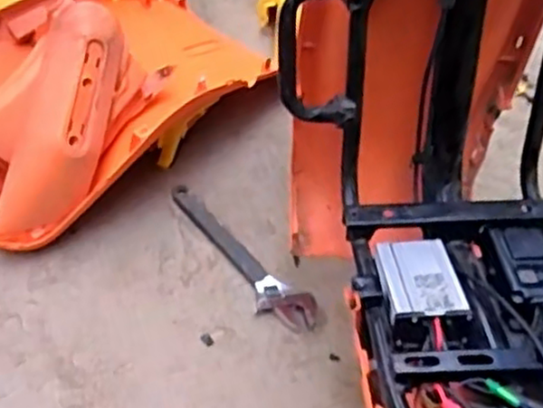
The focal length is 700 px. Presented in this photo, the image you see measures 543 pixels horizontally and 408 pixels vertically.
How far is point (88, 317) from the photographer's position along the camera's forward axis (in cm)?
86.6

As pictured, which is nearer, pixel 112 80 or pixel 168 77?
pixel 112 80

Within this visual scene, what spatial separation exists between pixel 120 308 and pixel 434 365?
428 mm

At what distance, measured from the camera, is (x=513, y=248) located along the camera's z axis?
2.340 ft

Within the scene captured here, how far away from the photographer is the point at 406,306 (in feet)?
2.148

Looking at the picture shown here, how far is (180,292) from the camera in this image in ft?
3.010

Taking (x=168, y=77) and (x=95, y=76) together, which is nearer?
(x=95, y=76)

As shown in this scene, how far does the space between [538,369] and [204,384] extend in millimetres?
383

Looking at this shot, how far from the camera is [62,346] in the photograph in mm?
829

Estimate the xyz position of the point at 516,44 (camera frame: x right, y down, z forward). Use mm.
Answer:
(281, -184, 824)

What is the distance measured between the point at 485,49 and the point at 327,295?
37.5 cm

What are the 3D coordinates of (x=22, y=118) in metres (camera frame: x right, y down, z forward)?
(-0.326, -0.112, 0.889)

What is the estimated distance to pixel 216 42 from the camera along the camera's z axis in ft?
4.122

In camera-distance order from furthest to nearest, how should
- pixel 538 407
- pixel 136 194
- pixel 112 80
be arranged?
pixel 136 194
pixel 112 80
pixel 538 407

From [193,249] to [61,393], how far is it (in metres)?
0.271

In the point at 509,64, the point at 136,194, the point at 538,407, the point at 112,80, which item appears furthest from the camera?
the point at 136,194

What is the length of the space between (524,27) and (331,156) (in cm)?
26.4

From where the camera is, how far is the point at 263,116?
1.163 meters

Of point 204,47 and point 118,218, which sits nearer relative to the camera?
point 118,218

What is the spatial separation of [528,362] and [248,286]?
15.92 inches

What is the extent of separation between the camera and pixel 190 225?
1.003 metres

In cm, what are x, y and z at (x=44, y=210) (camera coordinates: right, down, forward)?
(-29.6, 0.9, 89.2)

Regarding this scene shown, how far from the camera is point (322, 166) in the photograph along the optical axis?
2.896 ft
